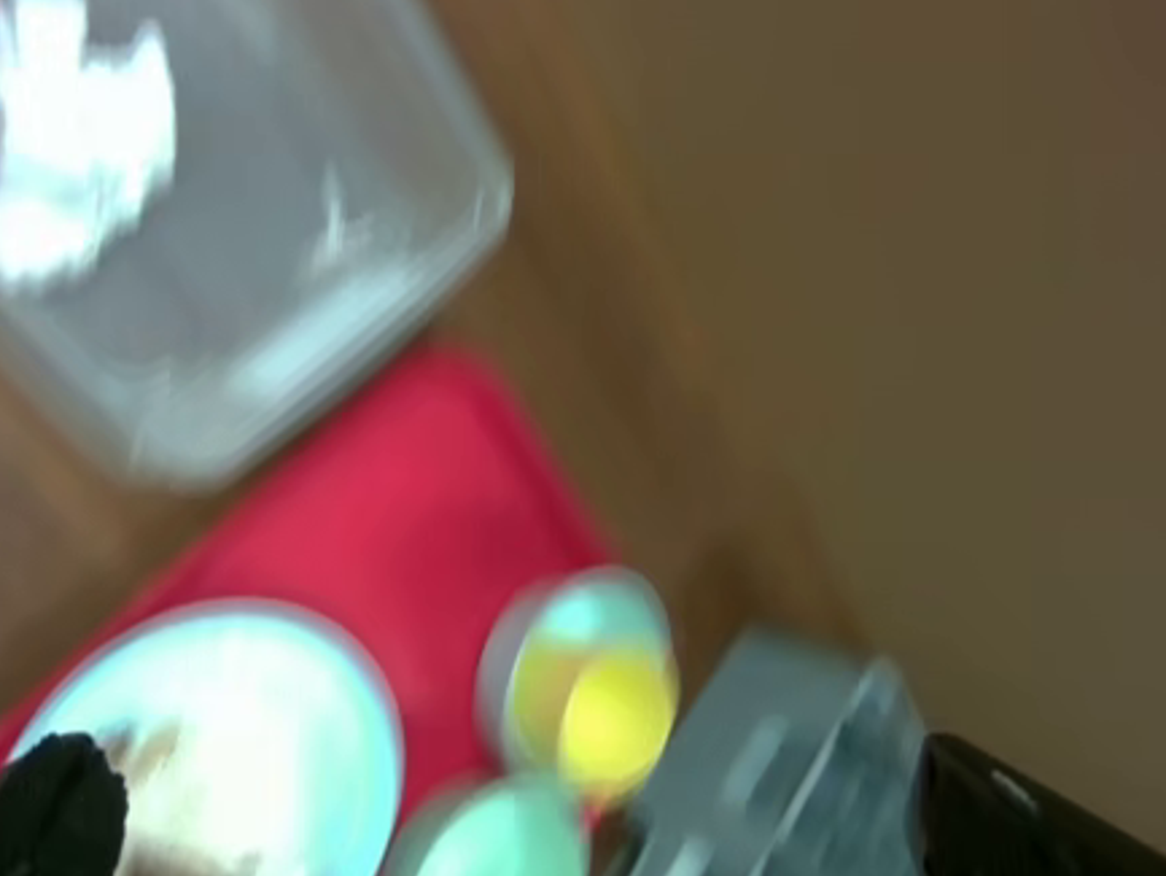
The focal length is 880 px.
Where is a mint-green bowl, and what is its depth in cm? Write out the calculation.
Pixel: (488, 858)
Edge pixels: (389, 862), (585, 862)
Size in the image = 585 - 389 = 196 px
True size ~ 11.0 cm
Distance from the camera = focal length * true size / size in the image = 880 * 11.0 / 196 = 49.4 cm
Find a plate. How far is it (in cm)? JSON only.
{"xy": [249, 669], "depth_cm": 40.3}
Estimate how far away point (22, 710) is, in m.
0.355
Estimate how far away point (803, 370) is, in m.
0.569
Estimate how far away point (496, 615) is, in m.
0.499
